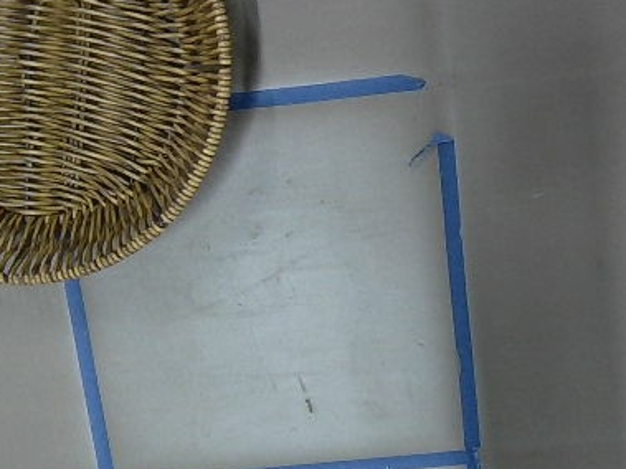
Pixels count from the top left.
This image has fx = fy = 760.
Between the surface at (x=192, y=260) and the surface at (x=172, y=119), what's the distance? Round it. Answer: 9 centimetres.
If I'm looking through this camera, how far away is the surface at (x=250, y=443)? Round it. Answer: 50 centimetres.
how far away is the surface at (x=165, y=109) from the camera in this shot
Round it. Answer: 46 centimetres.
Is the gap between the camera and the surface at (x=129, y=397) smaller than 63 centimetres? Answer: Yes.
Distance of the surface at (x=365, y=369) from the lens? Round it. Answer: 48 centimetres.
